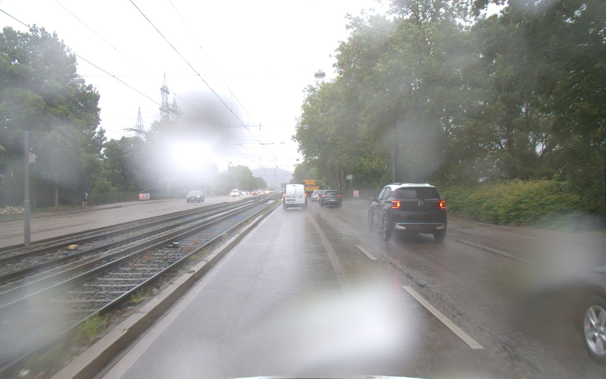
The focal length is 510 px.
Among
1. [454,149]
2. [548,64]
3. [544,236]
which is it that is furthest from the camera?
[454,149]

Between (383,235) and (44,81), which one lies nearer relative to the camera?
(383,235)

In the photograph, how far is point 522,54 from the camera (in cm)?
1181

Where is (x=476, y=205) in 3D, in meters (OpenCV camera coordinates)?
(8.14, 0.86, 24.65)

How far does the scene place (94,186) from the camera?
55.0 metres

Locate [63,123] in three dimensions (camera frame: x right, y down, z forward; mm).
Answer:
(-21606, -5262, 45047)

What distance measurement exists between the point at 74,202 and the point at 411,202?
45.4 metres

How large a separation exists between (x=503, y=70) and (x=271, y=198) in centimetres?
2202

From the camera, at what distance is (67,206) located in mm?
50267

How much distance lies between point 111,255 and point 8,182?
113 ft

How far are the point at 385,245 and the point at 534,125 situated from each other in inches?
695

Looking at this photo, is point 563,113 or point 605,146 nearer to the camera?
point 605,146

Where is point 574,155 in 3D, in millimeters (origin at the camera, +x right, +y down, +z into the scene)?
(8677, -959, 16573)

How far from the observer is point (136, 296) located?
331 inches

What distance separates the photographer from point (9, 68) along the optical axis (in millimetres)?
43551

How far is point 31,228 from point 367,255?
10.7 m

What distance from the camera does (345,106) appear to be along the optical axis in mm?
49043

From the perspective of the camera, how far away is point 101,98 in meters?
51.8

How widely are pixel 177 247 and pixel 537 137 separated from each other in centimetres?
2120

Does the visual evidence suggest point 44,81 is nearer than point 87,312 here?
No

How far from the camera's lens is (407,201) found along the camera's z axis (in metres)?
13.8

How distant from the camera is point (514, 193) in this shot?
21452 millimetres

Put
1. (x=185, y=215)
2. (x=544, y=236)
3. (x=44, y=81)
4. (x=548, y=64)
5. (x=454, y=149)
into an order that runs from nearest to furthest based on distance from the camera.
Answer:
(x=548, y=64) < (x=544, y=236) < (x=454, y=149) < (x=185, y=215) < (x=44, y=81)
